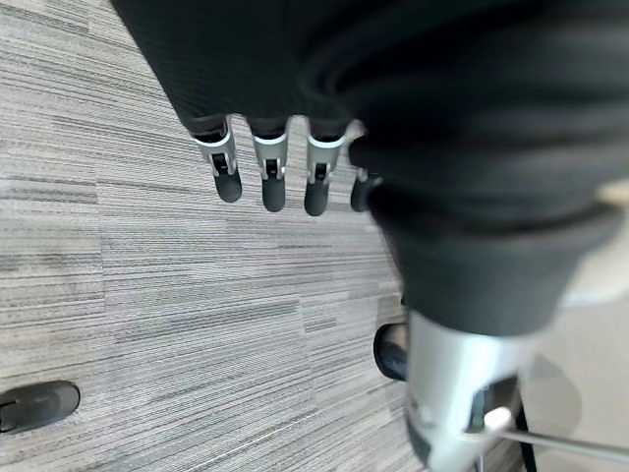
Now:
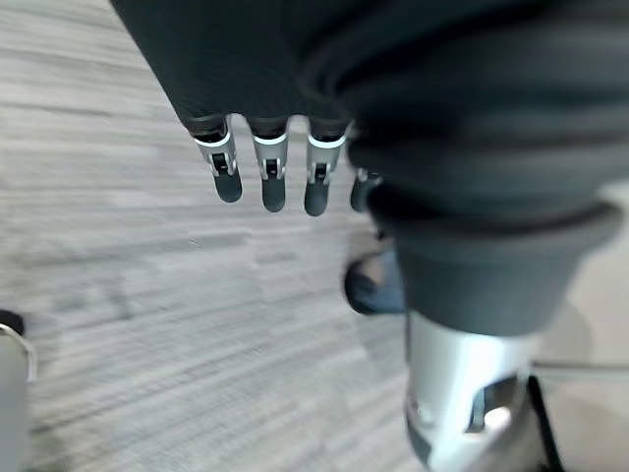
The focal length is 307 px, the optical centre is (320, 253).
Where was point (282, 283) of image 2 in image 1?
[325, 350]
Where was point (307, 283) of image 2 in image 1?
[345, 349]
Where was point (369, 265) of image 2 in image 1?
[396, 332]
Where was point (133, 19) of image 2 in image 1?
on the gripper
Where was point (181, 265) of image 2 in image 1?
[245, 337]
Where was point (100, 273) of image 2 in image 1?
[181, 348]
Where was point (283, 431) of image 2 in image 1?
out of view
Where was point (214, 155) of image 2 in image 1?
on the gripper
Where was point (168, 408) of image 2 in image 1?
out of view
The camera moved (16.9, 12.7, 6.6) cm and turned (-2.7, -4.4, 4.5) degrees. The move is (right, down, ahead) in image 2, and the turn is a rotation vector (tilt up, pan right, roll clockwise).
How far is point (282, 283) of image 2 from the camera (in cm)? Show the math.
Same point in image 1: (325, 350)
Lens distortion: small
Corrected for the turn = (325, 350) rotated by (2.7, 4.4, -4.5) degrees = (355, 333)
Shift in x = 355 - 282 = 73 px
Pixels from centre = 355 - 320 = 35 px
Depth = (focal length * move right - pixels from centre * move ahead) / shift = (307 * 16.9 - 35 * 6.6) / 73 = (5188.3 - 231) / 73 = 4957.3 / 73 = 67.9 cm
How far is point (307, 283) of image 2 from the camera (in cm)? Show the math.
Same point in image 1: (345, 349)
Lens distortion: small
Corrected for the turn = (345, 349) rotated by (2.7, 4.4, -4.5) degrees = (375, 331)
Shift in x = 375 - 307 = 68 px
Pixels from centre = 375 - 320 = 55 px
Depth = (focal length * move right - pixels from centre * move ahead) / shift = (307 * 16.9 - 55 * 6.6) / 68 = (5188.3 - 363) / 68 = 4825.3 / 68 = 71.0 cm
